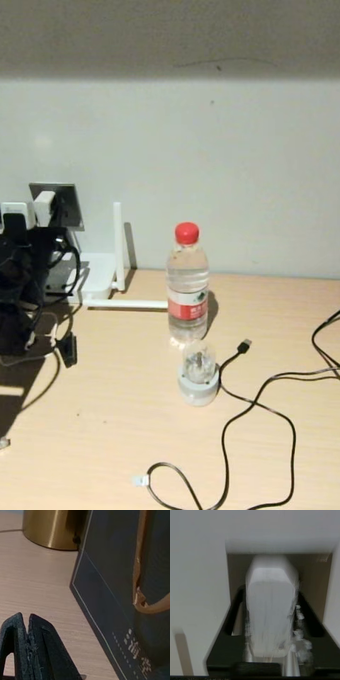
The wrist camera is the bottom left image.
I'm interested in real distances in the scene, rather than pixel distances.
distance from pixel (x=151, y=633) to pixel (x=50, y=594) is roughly 16.0 centimeters
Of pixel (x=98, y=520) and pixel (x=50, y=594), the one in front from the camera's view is pixel (x=98, y=520).
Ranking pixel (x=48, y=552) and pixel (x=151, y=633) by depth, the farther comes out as pixel (x=48, y=552).
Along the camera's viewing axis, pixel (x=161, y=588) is 25.9 centimeters out.
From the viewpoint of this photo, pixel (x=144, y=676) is 28.8 centimeters away.
